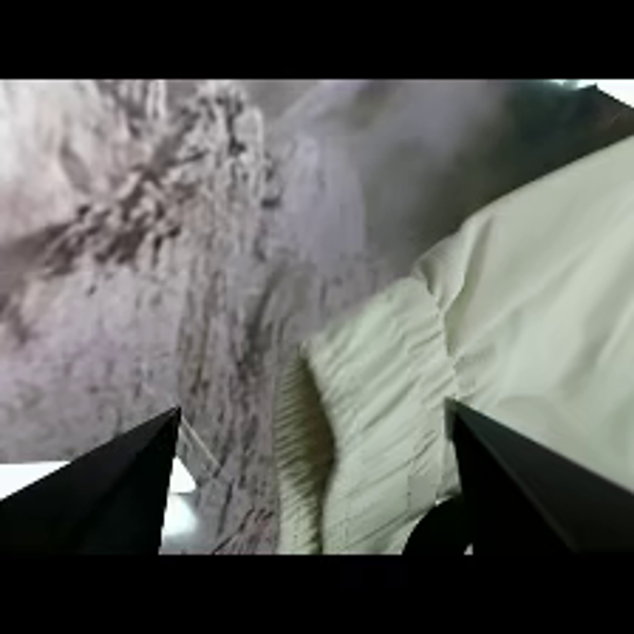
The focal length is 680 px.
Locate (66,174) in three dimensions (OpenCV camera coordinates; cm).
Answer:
(-5.6, -3.7, 16.5)

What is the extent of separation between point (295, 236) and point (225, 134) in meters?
0.040

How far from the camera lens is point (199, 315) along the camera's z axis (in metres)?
0.202

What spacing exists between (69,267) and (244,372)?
2.69 inches

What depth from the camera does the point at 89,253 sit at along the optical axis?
6.94 inches

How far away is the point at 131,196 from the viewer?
0.578ft

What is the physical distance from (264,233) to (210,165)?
0.028m

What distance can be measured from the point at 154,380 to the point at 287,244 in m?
0.057

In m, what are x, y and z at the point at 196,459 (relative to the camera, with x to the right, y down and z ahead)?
(-0.033, 0.044, 0.225)

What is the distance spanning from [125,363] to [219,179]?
0.059m

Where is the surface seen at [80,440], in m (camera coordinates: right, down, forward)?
(-0.062, 0.033, 0.198)

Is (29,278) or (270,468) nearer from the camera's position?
(29,278)

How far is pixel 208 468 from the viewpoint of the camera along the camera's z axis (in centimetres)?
22.9

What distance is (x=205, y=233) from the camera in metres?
0.192

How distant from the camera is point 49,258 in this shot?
0.172 m

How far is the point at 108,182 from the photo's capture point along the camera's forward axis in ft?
0.563

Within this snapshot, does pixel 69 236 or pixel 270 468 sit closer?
pixel 69 236

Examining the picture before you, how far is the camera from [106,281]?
0.182 meters

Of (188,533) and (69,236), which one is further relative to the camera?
(188,533)

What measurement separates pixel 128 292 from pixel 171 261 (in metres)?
0.015

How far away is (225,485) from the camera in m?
0.236
